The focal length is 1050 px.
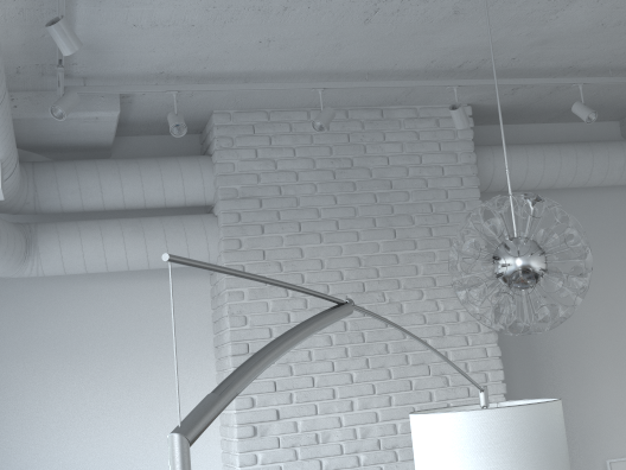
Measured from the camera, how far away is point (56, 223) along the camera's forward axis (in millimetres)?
6144

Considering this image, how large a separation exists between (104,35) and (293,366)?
2298 millimetres

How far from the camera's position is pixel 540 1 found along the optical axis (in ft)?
15.9

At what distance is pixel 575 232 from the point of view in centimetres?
391

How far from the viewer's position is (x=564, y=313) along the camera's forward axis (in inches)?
160

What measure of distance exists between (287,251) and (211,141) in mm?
832

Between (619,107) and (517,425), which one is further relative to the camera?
(619,107)

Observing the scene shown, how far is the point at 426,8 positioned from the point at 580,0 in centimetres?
75

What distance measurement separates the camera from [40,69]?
523cm

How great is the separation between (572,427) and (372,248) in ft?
6.49

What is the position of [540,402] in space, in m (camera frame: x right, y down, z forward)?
(0.61, 0.45, 2.84)

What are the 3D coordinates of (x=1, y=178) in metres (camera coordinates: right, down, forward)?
(-1.45, -0.27, 4.97)

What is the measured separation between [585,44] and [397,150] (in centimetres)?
140

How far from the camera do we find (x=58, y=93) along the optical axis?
17.6ft

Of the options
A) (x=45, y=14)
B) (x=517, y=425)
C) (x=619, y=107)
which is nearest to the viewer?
(x=517, y=425)

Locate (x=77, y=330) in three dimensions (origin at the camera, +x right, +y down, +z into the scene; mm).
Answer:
(-1419, 570, 6482)

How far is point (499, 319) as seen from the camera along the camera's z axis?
4.21 m

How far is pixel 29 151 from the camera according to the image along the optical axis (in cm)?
631

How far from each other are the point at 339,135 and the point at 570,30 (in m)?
1.66

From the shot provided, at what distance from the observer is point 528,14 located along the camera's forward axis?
503 cm

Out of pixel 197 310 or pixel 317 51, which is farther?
pixel 197 310

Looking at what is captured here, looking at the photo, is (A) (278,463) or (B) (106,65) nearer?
(B) (106,65)

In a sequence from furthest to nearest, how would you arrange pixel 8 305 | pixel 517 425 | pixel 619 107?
pixel 619 107 → pixel 8 305 → pixel 517 425
